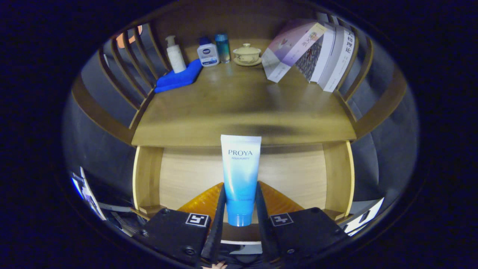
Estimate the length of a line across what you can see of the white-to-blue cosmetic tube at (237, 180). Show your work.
Real size ≈ 3.5 cm
Edge pixels: (223, 180), (257, 182)
Size in the image = √((257 - 223)² + (182 - 180)²) = 34 px
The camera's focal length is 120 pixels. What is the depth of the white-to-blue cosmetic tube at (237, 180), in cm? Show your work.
Depth = focal length × real size / size in the image = 120 × 3.5 / 34 = 12.4 cm
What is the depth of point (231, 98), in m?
0.24
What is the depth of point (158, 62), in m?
0.25
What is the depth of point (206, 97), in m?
0.25
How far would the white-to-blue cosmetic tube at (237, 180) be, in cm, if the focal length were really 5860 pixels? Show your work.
Depth = focal length × real size / size in the image = 5860 × 3.5 / 34 = 603.2 cm
